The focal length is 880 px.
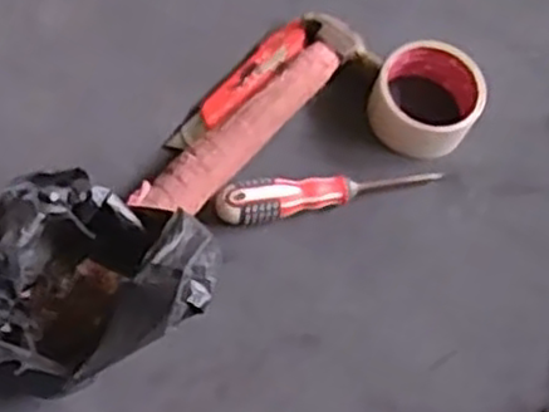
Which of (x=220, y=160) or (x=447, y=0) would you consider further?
(x=447, y=0)

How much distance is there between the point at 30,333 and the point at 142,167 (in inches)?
6.72

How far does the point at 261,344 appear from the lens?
674 millimetres

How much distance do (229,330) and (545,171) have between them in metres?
0.293

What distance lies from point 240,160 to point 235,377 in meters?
0.166

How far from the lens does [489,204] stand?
732 millimetres

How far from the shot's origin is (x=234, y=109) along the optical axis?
71.5cm

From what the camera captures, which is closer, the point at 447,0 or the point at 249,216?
the point at 249,216

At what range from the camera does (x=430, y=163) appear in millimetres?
723

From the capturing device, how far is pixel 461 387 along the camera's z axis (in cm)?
67.0

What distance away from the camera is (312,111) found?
0.732 meters

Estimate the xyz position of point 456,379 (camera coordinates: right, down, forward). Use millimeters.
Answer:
(134, 129, 672)

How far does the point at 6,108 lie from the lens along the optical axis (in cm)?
71.4

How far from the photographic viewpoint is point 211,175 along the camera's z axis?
0.677 m

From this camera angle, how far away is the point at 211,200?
67.9cm

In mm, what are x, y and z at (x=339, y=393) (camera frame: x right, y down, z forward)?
(48, 139, 663)

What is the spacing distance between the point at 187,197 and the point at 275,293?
10.2 centimetres

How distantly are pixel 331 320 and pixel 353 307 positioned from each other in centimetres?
2.1

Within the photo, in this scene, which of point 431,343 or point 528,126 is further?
point 528,126

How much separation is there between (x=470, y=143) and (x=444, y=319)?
15.3cm

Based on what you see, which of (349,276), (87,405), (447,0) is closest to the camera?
(87,405)

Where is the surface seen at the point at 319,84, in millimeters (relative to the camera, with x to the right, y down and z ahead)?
(37, -100, 731)

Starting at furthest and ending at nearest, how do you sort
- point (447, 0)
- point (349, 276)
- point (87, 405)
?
point (447, 0)
point (349, 276)
point (87, 405)
